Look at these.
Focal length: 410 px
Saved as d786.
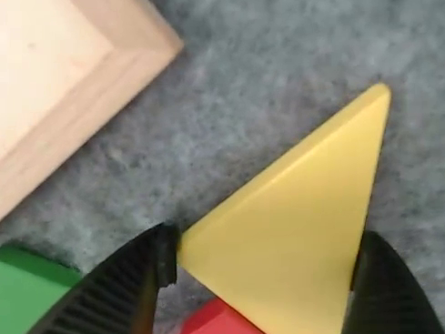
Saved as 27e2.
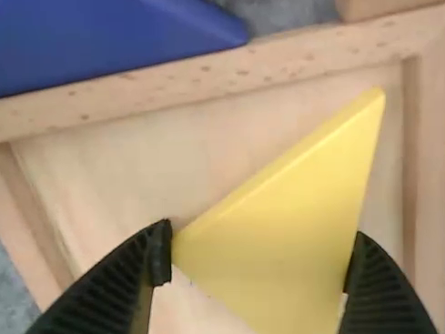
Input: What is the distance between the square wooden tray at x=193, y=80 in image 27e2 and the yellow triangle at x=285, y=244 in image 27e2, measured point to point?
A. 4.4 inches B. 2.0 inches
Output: B.
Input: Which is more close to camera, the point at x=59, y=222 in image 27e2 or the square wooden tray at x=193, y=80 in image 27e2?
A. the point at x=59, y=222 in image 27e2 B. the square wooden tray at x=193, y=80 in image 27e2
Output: B.
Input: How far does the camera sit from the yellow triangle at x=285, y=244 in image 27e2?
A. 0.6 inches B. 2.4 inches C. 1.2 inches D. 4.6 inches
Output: D.
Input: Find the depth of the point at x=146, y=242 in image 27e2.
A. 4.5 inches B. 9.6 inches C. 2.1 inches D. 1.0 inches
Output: A.
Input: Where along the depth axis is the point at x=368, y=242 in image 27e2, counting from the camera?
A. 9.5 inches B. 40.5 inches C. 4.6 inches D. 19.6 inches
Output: C.
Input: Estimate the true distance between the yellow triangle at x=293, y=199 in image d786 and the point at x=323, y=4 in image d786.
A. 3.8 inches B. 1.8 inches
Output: B.
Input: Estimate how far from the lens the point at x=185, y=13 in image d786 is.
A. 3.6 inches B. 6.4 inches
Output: A.
